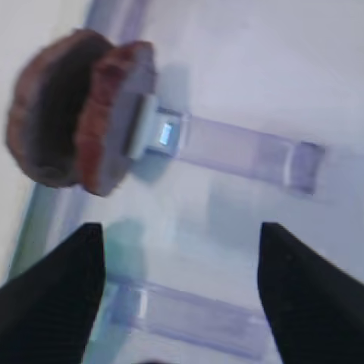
Are my fingertips within 0.063 m of the patties at (82,117)?
=> No
